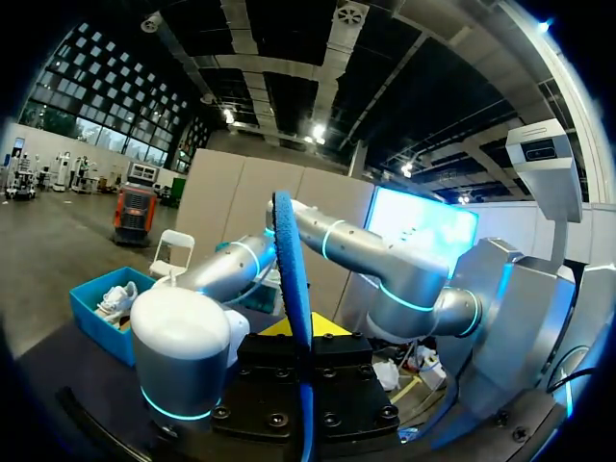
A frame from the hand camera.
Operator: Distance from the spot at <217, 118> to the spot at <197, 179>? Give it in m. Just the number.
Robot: 6.71
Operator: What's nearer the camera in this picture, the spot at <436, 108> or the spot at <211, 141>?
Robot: spot at <436, 108>
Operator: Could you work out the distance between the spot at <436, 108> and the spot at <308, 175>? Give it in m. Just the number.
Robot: 4.43
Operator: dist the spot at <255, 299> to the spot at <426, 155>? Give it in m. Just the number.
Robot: 7.04
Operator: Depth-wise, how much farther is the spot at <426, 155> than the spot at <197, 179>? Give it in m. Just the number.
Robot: 3.48
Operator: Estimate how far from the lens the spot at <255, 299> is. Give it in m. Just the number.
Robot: 1.85
